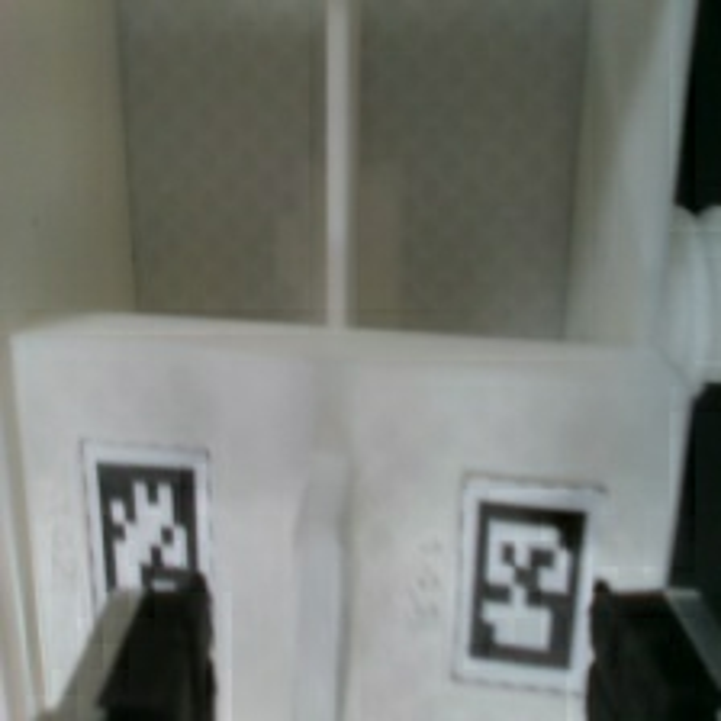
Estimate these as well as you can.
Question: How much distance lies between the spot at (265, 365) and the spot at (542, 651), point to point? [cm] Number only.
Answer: 6.4

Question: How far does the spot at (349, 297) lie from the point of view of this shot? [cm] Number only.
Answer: 14.6

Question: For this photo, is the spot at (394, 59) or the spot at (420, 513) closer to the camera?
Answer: spot at (420, 513)

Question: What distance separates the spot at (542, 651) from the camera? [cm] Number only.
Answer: 10.2

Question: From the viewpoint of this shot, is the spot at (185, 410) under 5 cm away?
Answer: No.

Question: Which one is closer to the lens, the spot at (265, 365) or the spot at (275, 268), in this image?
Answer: spot at (265, 365)

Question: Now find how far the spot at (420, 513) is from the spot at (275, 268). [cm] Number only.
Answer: 6.7

